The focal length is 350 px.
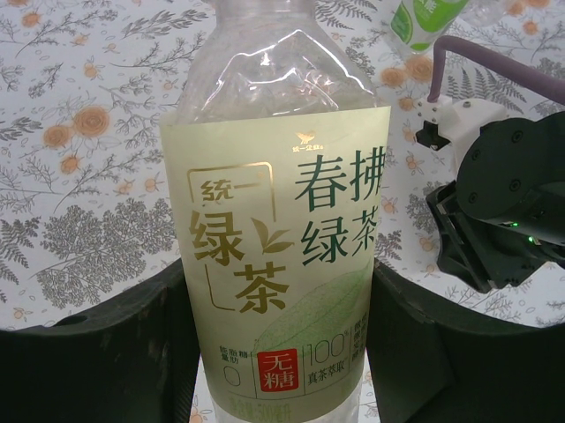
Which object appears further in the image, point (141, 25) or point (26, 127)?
point (141, 25)

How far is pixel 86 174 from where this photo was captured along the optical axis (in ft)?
1.252

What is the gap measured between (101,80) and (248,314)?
419 millimetres

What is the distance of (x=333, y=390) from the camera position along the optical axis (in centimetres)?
10.9

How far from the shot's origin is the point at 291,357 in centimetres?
10.0

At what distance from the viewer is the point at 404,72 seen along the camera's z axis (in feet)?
1.434

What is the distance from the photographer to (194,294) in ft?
0.334

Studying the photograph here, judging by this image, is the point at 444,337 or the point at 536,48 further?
the point at 536,48

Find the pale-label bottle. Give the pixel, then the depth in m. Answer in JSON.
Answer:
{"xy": [274, 219], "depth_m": 0.086}

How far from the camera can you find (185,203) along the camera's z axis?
0.087 meters

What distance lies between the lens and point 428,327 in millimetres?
69

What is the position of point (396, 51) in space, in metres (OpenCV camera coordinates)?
(0.152, -0.208, 0.444)

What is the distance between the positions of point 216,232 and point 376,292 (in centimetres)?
5.5

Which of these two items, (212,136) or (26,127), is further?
(26,127)

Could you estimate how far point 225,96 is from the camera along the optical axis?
8.5 centimetres

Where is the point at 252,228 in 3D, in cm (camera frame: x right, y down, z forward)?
(-0.7, 0.4, 8.6)

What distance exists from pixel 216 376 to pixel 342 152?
80 mm

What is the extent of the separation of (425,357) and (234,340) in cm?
5.2
